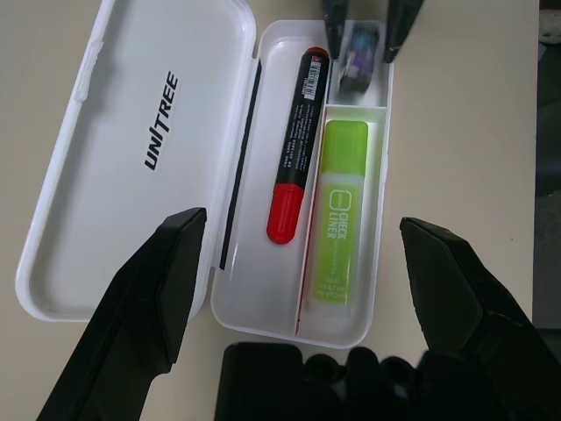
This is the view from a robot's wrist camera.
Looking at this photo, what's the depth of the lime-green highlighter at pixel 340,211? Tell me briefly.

Close to 19.1 cm.

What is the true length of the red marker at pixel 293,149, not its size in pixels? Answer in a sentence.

It comes to about 12.5 cm.

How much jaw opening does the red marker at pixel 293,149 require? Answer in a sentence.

It's about 1.7 cm across.

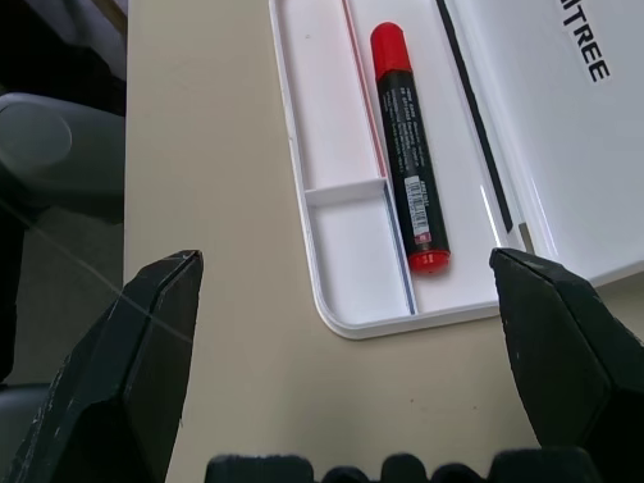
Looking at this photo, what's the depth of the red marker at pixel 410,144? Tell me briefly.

Close to 22.0 cm.

